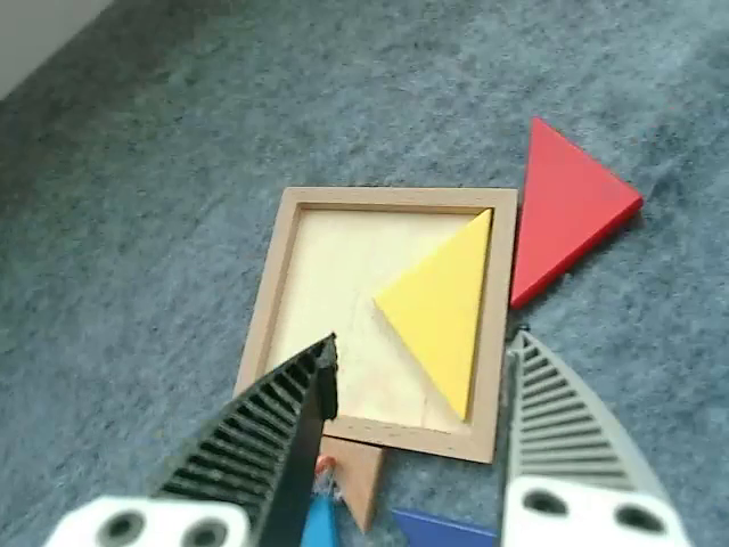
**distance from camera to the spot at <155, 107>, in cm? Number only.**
34

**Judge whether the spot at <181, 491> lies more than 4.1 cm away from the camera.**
yes

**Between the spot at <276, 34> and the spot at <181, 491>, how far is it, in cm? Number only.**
31

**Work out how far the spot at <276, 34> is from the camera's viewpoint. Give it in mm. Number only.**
328

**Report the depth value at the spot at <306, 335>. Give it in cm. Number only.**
25

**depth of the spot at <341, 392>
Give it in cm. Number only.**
23

